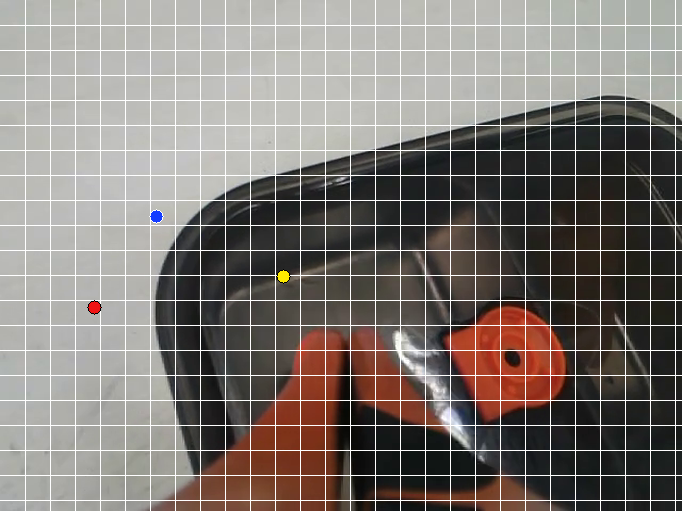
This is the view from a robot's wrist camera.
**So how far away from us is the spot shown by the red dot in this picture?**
~7.5 inches

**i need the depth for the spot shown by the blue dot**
~8.3 inches

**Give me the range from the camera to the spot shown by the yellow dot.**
~8.4 inches

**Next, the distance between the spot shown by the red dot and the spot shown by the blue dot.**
~1.6 inches

